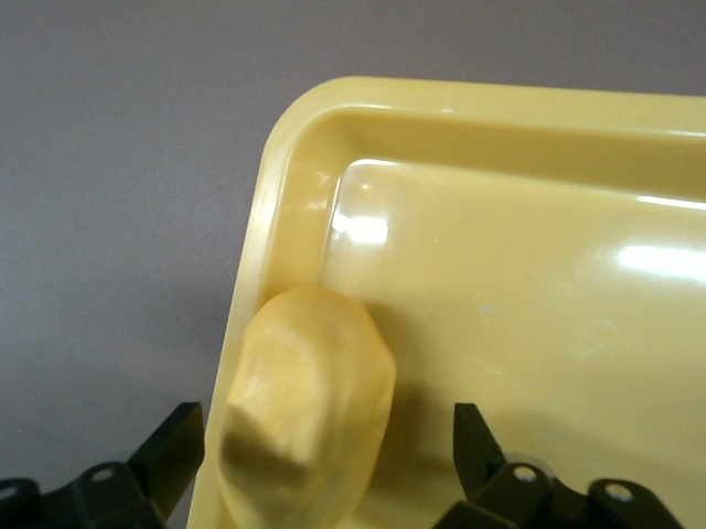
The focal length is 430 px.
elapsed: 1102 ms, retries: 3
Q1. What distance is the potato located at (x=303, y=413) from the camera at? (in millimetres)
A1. 149 mm

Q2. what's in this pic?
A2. A lumpy yellow potato-like object at the left side of a shiny yellow tray, with two black gripper fingers at the bottom edge.

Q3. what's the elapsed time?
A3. 1102 ms

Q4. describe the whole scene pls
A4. A glossy yellow tray with a rounded corner sits on a plain grey surface, partly out of frame on the right. A smooth, lumpy yellow object that looks like a potato is by the tray's left side, between two black gripper fingers. Bright light reflections show on the tray.

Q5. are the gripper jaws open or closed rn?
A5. open, with a gap between them

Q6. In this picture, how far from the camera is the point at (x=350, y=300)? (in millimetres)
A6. 174 mm

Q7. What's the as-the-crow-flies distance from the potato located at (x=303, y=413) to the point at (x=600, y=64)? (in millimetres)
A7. 174 mm

